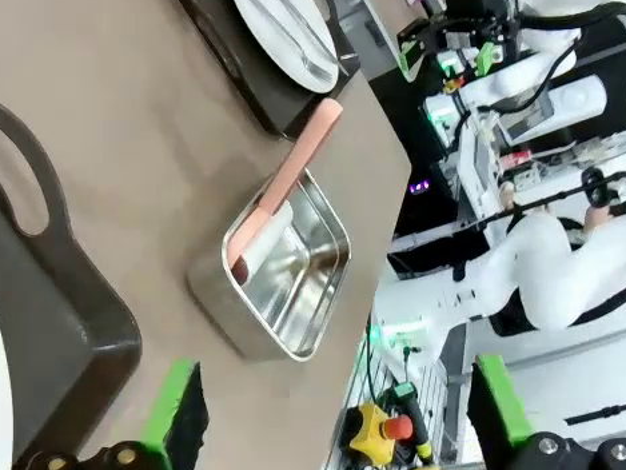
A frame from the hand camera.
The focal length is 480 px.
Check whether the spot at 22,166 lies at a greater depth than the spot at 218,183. No
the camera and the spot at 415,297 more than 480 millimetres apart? Yes
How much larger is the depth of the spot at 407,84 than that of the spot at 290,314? 1310 millimetres
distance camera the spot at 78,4 361 millimetres
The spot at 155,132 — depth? 404 millimetres
